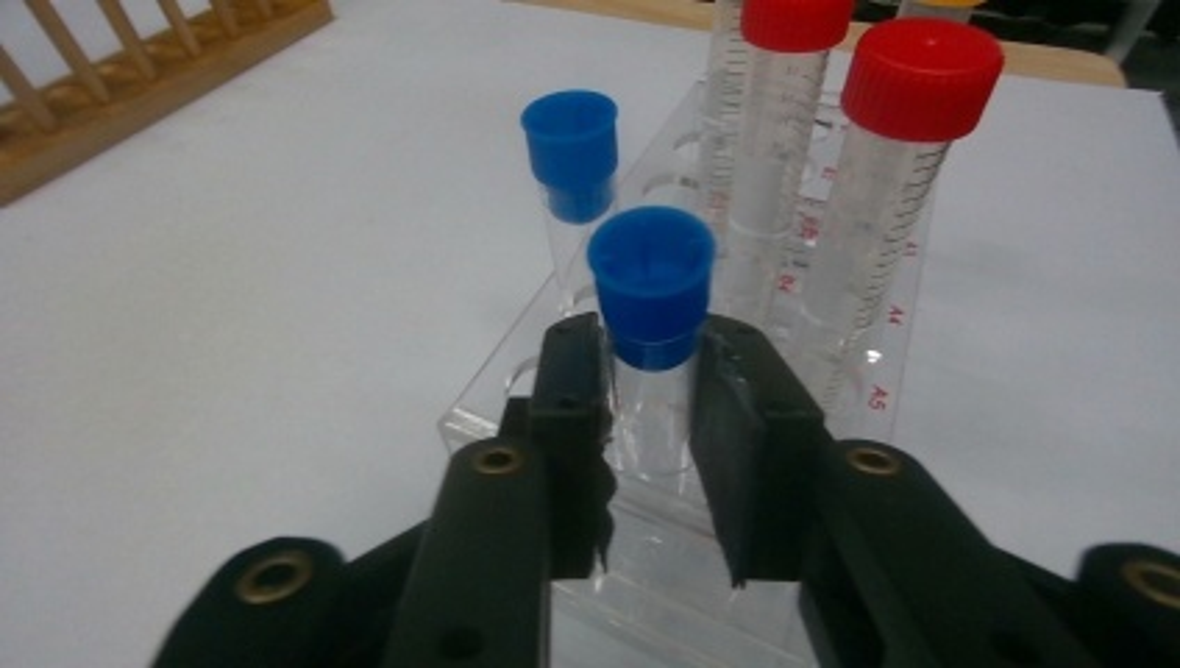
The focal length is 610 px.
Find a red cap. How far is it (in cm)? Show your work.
Position in the image: (928, 62)
Endpoints: (853, 58), (986, 98)
Apparent size = √((986 - 853)² + (98 - 58)²) = 139 px
Physical size ≈ 2.0 cm
Depth = focal length × physical size / apparent size = 610 × 2.0 / 139 = 8.8 cm
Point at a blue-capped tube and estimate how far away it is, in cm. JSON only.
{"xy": [652, 249], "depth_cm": 7.5}
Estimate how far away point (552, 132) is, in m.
0.100
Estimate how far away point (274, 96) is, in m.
0.358
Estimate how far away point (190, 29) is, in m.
0.356
